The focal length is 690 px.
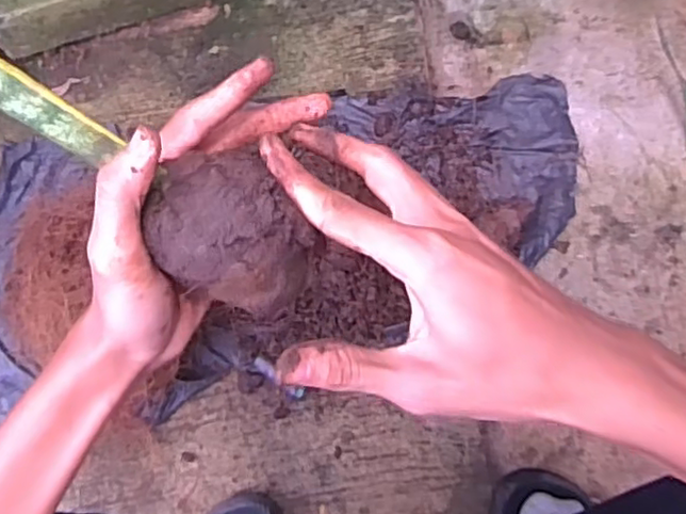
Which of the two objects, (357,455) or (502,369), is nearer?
(502,369)

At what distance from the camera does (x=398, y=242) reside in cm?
27.3

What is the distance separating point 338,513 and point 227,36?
539 mm

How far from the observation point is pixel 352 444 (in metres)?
0.728

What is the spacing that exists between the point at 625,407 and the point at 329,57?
0.606 m

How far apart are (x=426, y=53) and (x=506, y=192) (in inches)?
7.35

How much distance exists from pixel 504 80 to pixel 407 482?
1.489 feet

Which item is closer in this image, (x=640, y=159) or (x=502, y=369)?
(x=502, y=369)

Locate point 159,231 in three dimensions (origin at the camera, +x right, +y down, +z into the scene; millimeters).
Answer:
(-75, -10, 277)

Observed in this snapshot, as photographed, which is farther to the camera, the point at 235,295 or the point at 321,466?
the point at 321,466

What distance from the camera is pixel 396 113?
2.544ft

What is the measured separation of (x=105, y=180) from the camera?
0.825 feet

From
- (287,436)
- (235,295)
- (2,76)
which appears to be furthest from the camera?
(287,436)

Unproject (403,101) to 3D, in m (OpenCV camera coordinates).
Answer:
(0.069, -0.178, 0.779)

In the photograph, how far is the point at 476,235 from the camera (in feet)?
0.948

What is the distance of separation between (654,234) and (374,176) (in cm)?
56.8

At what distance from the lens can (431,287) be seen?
270mm

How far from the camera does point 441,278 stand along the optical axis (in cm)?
26.9

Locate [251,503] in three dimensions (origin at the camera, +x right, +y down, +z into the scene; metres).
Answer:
(-0.091, 0.241, 0.699)

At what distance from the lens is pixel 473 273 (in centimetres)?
27.1

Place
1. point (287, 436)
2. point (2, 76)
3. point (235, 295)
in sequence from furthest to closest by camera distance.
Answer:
point (287, 436), point (235, 295), point (2, 76)

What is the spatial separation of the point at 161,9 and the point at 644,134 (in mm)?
574

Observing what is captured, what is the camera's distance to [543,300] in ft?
0.916
